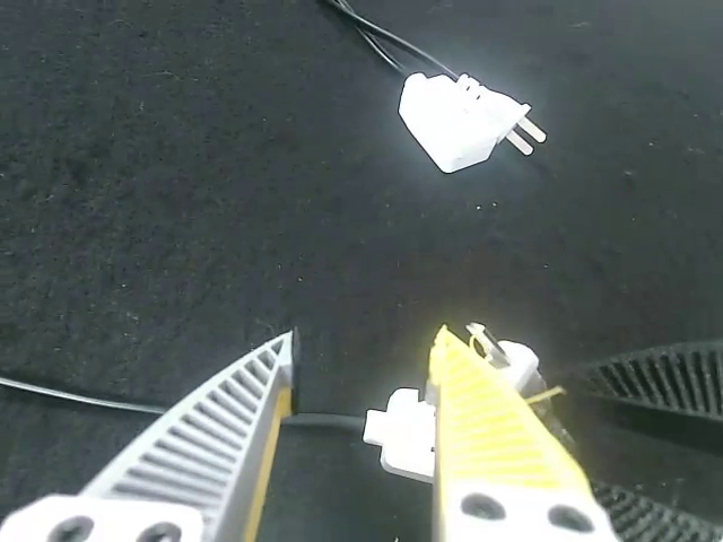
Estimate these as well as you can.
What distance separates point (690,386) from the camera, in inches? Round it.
I'd say 5 in.
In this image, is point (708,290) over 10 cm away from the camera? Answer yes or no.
Yes.
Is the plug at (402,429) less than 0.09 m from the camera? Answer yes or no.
No.
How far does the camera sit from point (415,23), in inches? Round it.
I'd estimate 12 in.
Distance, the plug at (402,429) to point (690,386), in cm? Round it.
Somewhere around 9 cm.
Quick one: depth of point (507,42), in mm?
316 mm.
